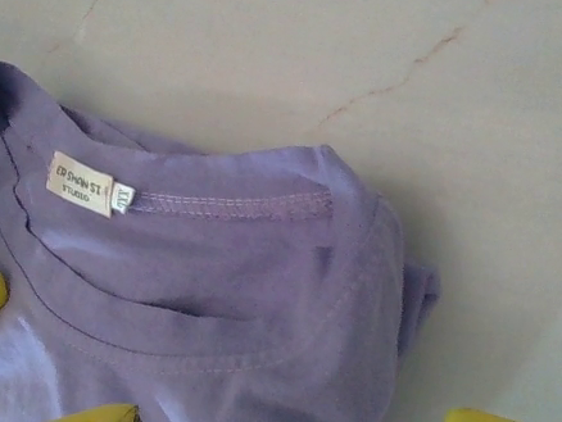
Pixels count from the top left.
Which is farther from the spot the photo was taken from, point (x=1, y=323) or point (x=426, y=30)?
Point (x=1, y=323)
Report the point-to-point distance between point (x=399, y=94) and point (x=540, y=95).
0.045m
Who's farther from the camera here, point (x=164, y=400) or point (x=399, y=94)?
Point (x=399, y=94)
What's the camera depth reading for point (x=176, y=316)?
0.167m
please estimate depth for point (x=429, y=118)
0.172m
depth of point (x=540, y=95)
0.154m
